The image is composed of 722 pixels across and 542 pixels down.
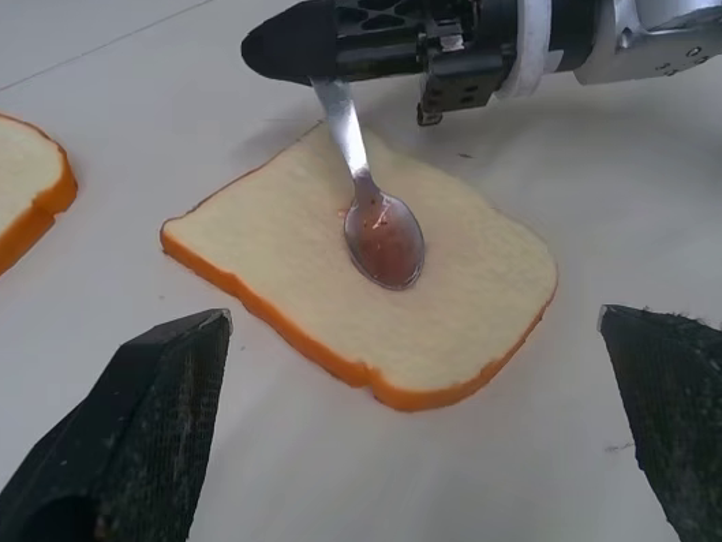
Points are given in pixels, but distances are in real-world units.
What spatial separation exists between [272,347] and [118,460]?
0.148 m

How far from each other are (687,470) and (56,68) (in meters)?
0.382

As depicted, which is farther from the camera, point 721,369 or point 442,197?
point 442,197

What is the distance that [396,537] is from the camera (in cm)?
16.3

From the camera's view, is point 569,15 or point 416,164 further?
point 416,164

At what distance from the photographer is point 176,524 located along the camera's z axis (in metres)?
0.074

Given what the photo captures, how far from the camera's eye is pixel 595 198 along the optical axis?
0.262m

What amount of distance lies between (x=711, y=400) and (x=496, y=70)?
17.1cm

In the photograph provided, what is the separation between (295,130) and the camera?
290 millimetres

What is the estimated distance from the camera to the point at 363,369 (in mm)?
195

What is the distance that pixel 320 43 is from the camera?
22.2cm

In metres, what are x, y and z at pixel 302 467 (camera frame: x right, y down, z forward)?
(-0.019, 0.065, 0.178)

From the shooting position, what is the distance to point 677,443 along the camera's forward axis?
2.99 inches

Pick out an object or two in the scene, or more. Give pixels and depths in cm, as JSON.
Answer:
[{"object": "jam", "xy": [384, 235], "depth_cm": 22.5}]

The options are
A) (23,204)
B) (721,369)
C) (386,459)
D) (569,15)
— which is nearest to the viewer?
(721,369)

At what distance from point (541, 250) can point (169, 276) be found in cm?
15.9

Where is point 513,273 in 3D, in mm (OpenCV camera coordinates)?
(64, 1, 224)

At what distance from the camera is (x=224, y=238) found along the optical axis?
23.5 cm
